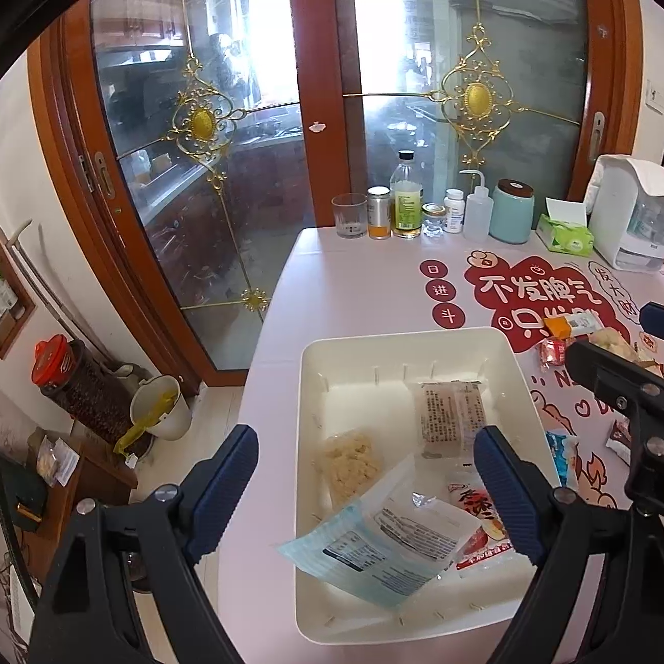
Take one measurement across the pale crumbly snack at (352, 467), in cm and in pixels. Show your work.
Physical size ≈ 6.7 cm
Edges: (322, 477), (382, 459)
Size in pixels = √((382 − 322)² + (477 − 459)²) = 63 px
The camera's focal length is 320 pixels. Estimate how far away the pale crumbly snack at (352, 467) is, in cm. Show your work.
Distance = focal length × physical size ÷ size in pixels = 320 × 6.7 ÷ 63 = 34.0 cm
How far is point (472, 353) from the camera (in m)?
0.386
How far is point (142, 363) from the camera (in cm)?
109.1
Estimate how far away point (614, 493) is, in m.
0.277
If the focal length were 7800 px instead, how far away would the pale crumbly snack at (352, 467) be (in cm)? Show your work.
Distance = focal length × physical size ÷ size in pixels = 7800 × 6.7 ÷ 63 = 829.5 cm
